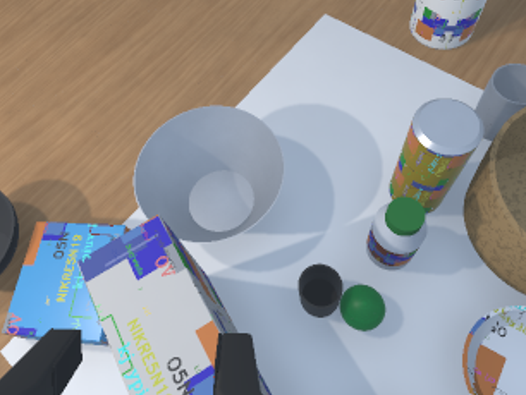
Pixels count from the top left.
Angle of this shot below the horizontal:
66 degrees
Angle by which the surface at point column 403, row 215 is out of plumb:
90 degrees
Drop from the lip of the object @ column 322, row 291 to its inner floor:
5 centimetres
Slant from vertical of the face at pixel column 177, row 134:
24 degrees
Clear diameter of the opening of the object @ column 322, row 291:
3 centimetres
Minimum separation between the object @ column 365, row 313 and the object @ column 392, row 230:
3 centimetres
